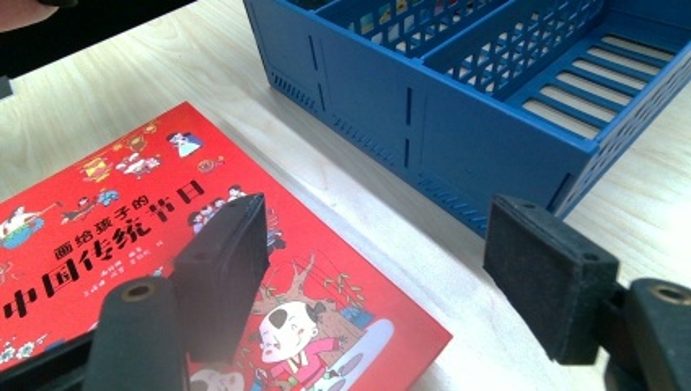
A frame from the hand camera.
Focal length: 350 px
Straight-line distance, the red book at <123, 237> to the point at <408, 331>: 0.159 meters.
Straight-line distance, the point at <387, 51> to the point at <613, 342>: 0.153 meters.
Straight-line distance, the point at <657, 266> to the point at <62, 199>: 0.343 meters.
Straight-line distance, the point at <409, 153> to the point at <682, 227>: 0.156 meters.
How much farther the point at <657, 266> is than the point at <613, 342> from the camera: 0.120 meters.
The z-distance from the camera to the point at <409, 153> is 0.213 meters.
